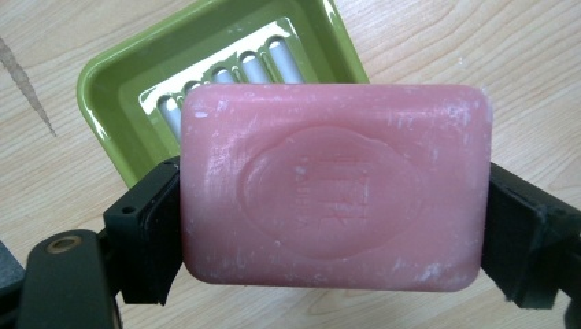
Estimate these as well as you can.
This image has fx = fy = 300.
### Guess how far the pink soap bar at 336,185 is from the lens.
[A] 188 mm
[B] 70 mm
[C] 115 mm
B

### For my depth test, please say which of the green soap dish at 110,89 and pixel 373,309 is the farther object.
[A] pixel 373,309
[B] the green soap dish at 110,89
A

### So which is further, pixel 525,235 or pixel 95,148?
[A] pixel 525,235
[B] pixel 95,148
B

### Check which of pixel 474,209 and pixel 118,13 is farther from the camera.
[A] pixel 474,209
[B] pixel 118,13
B

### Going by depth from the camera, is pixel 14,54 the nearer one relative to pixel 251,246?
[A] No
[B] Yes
A

